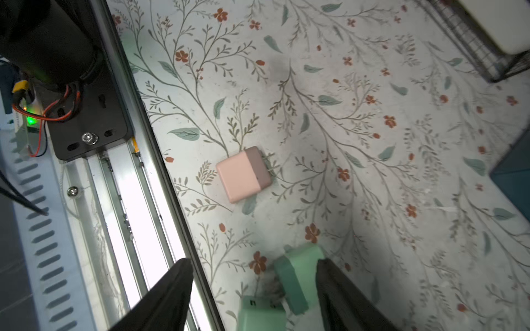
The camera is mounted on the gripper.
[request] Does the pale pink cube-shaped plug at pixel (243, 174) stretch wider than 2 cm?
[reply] Yes.
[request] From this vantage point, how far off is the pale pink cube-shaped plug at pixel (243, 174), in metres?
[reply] 0.181 m.
